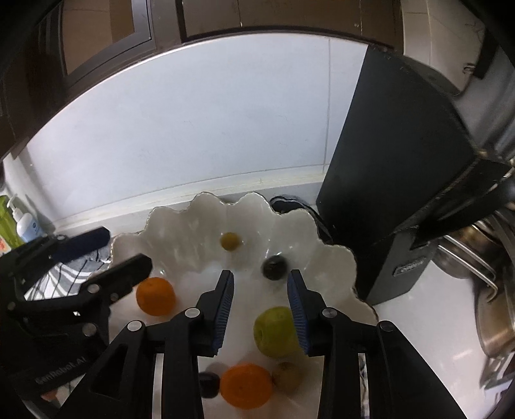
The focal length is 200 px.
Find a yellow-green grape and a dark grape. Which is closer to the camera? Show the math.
Yellow-green grape: pixel (230, 242), depth ~ 23.4 cm
Dark grape: pixel (274, 267), depth ~ 20.4 cm
Depths: 20.4 < 23.4
Answer: dark grape
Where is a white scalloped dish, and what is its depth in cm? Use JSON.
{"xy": [180, 225], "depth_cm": 23.0}
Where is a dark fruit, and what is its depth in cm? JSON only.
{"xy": [209, 385], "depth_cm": 12.5}
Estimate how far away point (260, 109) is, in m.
0.21
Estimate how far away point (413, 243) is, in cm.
12.2
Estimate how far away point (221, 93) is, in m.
0.19
